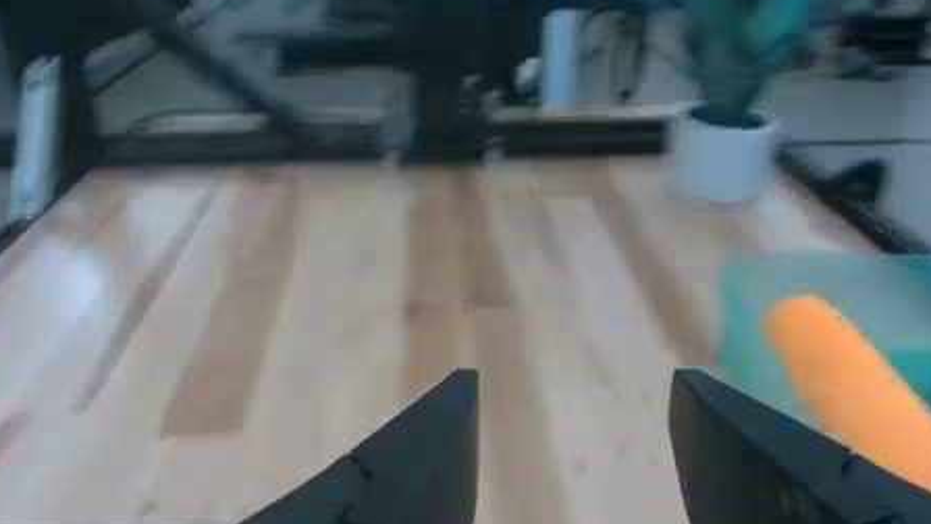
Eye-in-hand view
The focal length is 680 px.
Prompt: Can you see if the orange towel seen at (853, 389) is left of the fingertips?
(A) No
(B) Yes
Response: A

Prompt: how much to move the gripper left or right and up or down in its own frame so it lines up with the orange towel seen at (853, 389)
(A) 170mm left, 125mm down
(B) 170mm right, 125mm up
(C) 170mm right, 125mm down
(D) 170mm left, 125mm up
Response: C

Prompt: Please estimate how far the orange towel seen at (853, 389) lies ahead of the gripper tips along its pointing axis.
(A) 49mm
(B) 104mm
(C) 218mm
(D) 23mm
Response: C

